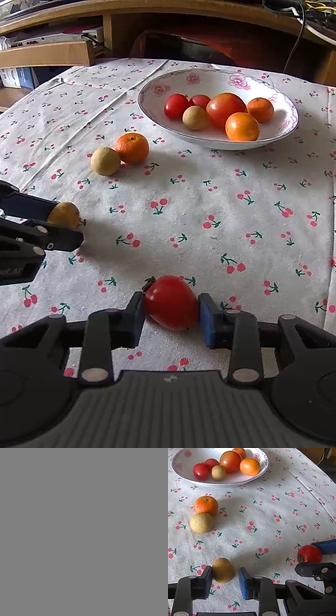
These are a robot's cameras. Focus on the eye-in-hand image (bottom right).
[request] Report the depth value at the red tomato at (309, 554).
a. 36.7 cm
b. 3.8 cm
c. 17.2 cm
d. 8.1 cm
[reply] c
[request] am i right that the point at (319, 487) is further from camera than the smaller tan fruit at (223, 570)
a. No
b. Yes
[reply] b
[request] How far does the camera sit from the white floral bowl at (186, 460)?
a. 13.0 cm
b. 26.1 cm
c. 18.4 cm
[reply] b
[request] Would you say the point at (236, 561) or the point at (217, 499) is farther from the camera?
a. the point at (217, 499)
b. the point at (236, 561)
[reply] a
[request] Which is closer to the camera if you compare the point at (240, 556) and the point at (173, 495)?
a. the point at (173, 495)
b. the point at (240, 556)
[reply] b
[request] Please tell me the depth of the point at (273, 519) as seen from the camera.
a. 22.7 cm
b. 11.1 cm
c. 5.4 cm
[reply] a
